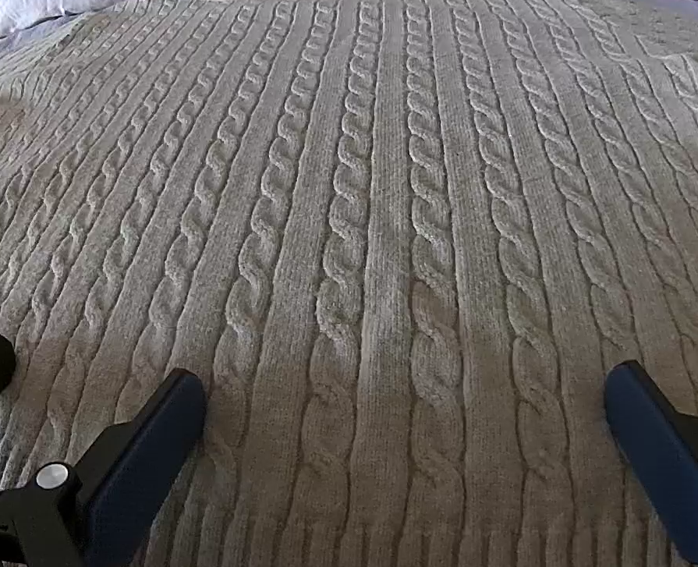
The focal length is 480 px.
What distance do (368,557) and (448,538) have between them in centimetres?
1.7

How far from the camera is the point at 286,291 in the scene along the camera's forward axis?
136mm

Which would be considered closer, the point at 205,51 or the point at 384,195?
the point at 384,195

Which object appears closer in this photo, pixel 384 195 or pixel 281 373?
pixel 281 373

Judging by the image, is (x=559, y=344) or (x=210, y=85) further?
(x=210, y=85)

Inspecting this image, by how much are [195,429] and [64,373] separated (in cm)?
5.2

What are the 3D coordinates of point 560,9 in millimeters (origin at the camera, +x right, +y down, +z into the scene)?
(136, -179, 256)

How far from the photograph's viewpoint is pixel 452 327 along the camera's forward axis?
0.403 feet

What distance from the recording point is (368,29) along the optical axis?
0.247 m

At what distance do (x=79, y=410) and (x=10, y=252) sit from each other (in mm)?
88

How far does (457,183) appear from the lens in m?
0.158

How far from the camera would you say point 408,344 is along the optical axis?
0.398ft

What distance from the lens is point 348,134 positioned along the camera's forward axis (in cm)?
18.2

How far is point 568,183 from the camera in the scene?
0.500 feet

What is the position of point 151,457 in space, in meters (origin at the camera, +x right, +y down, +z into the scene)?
(-0.040, 0.035, 0.086)

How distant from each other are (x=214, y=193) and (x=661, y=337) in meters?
0.152

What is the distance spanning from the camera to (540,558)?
8.5 centimetres

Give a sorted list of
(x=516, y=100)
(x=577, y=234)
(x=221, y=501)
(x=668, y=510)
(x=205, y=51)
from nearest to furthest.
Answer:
(x=668, y=510) < (x=221, y=501) < (x=577, y=234) < (x=516, y=100) < (x=205, y=51)

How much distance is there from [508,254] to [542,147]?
0.059 meters

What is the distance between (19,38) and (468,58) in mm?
467

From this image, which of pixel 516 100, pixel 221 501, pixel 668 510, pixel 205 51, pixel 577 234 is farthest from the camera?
pixel 205 51

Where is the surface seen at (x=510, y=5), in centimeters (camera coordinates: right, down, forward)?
(10.3, -18.2, 26.4)

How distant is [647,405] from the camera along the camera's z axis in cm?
8.2
